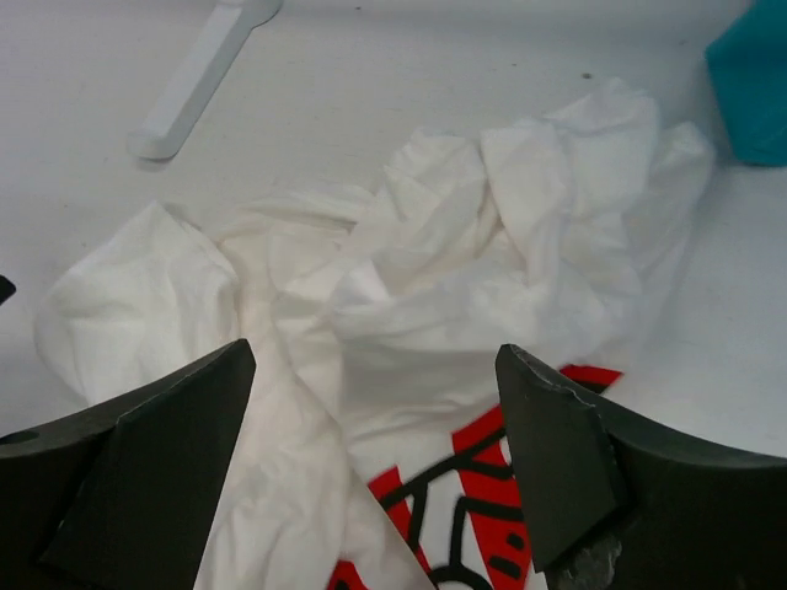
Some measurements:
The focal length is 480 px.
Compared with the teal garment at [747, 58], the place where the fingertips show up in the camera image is lower.
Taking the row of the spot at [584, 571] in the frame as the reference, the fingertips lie above it.
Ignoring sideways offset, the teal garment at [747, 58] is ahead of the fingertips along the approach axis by 21.7cm.
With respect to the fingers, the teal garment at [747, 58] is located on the right.
